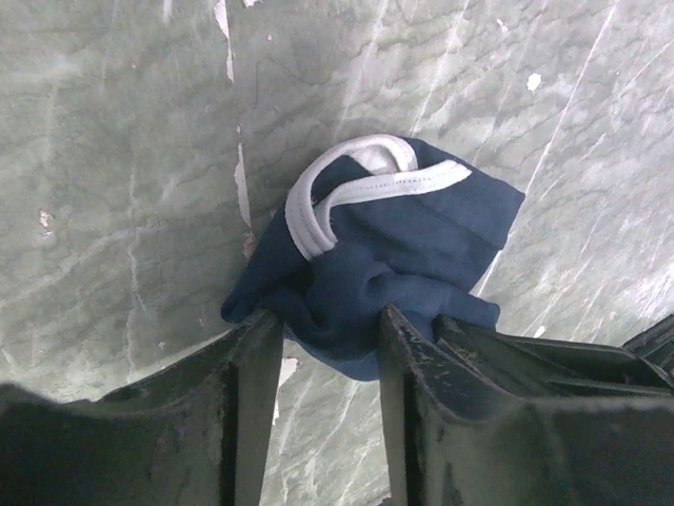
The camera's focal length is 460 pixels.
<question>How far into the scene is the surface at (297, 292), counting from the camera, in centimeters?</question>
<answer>14.5 centimeters</answer>
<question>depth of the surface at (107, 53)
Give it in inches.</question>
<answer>3.9 inches</answer>
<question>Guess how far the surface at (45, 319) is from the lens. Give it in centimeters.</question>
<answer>11.8 centimeters</answer>
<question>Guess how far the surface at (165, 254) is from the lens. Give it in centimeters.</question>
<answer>12.7 centimeters</answer>
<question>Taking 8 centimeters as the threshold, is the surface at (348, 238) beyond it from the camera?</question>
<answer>yes</answer>
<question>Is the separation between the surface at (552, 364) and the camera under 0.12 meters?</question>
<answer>no</answer>
